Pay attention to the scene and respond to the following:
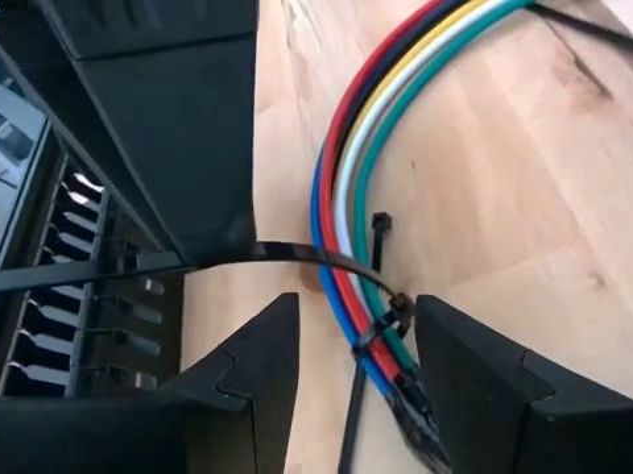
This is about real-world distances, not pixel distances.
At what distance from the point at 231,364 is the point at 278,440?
0.064 ft

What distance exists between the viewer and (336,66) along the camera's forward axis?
22.9cm

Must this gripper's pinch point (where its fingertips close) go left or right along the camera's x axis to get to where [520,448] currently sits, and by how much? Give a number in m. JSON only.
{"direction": "right", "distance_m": 0.017}

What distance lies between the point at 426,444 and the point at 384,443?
0.051 ft

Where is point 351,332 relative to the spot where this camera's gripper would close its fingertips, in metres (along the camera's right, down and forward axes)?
(-0.001, 0.012, 0.033)

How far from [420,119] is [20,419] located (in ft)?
0.569

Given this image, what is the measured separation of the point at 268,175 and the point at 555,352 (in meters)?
0.150

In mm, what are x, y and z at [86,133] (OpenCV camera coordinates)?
(-43, -20, 81)

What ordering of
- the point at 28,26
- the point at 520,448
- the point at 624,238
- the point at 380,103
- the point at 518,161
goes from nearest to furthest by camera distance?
the point at 520,448
the point at 28,26
the point at 624,238
the point at 518,161
the point at 380,103

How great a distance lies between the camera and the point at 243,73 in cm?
7.0

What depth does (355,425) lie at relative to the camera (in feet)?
0.446

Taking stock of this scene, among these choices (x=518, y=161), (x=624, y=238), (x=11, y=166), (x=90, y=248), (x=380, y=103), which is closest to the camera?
(x=624, y=238)

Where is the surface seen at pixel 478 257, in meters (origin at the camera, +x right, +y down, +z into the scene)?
(0.053, 0.007, 0.140)

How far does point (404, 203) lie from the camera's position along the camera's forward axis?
0.165m

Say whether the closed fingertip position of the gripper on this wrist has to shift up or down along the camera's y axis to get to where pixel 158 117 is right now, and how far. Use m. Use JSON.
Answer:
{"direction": "up", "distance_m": 0.039}

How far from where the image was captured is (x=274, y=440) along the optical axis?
0.239ft

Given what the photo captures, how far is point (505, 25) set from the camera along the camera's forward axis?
0.178 metres

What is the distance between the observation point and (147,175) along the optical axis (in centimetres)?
6.8

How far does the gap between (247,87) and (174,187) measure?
2.0 cm

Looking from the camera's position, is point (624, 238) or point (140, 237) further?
point (140, 237)

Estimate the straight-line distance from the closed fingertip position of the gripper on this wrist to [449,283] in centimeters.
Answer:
4.5

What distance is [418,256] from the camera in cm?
15.2

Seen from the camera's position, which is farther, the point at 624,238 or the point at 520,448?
the point at 624,238

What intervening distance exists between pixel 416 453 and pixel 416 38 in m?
0.169

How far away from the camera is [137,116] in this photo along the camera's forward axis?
6.7 centimetres

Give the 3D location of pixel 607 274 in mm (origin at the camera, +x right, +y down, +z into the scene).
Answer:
(82, 11, 117)

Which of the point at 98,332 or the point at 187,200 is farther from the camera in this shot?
the point at 98,332
